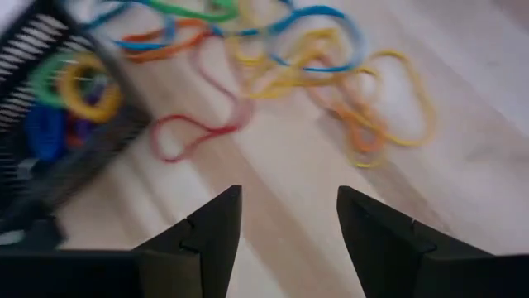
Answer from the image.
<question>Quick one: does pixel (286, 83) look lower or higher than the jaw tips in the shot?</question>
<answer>Pixel (286, 83) is higher in the shot.</answer>
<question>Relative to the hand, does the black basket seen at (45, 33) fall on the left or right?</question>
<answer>Hmm, left.</answer>
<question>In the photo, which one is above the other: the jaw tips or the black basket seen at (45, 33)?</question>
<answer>The black basket seen at (45, 33) appears above the jaw tips in the photo.</answer>
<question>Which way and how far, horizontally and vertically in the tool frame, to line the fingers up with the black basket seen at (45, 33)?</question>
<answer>The gripper should go 17.1 centimetres to the left and 6.8 centimetres up.</answer>
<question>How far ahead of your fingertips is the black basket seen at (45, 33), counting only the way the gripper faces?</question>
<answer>Something like 11.6 centimetres.</answer>
